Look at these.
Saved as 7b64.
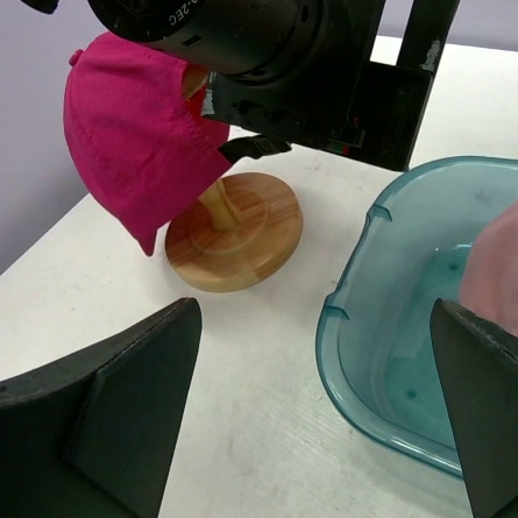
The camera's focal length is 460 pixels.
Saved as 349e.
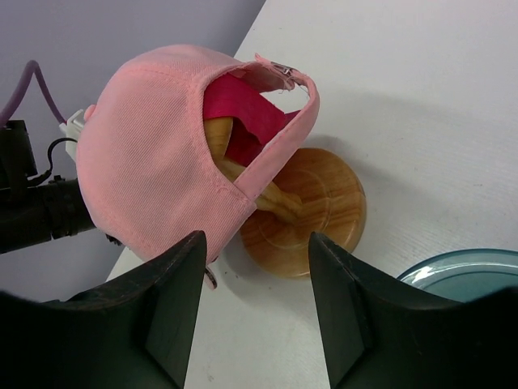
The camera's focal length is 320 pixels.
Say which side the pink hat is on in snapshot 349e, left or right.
left
